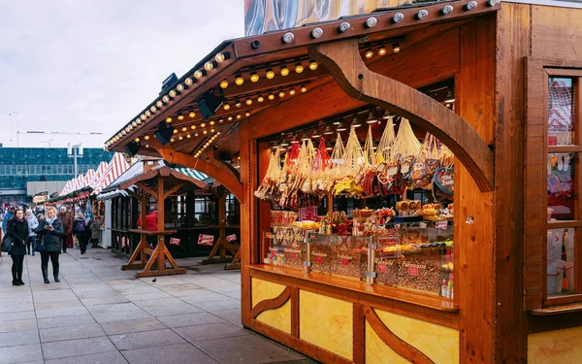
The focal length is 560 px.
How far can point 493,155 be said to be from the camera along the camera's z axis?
4.32m

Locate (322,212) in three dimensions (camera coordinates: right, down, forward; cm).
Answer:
(87, 83, 1552)

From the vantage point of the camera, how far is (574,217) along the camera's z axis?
4.52m

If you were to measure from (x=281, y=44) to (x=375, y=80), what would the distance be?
739 millimetres

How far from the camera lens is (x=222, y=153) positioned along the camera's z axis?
12.0 meters

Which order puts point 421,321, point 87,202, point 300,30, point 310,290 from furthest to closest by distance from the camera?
point 87,202
point 310,290
point 421,321
point 300,30

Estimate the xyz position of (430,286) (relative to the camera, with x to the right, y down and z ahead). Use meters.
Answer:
(1.31, 0.99, 5.28)

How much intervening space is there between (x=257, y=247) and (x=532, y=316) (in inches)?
179

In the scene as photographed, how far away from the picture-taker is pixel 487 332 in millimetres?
4293

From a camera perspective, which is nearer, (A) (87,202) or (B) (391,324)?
(B) (391,324)

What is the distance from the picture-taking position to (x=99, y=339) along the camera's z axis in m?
7.75

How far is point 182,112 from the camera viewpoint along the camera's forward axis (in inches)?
270

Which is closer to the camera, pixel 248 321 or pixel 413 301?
pixel 413 301

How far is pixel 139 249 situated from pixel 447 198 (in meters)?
12.5

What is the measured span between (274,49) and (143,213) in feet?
43.3

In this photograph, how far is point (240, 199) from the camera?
27.8 feet

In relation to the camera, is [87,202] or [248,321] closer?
[248,321]

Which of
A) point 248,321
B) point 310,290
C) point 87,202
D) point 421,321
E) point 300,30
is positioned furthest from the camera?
point 87,202

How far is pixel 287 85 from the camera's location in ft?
21.2

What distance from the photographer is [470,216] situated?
4.50 metres

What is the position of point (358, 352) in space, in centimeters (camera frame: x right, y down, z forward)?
(69, 176, 577)

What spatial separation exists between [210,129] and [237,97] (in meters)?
2.15

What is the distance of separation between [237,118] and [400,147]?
308 cm
